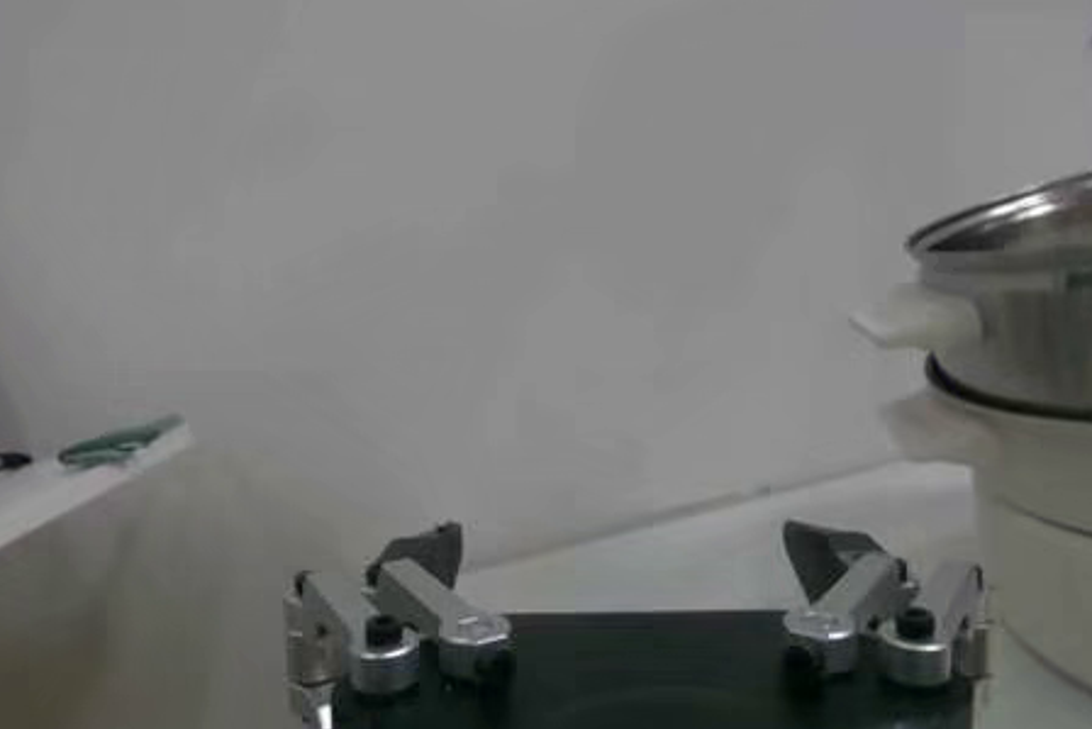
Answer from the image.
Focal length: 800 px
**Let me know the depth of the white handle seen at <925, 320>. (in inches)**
14.7 in

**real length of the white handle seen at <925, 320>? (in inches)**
2.4 in

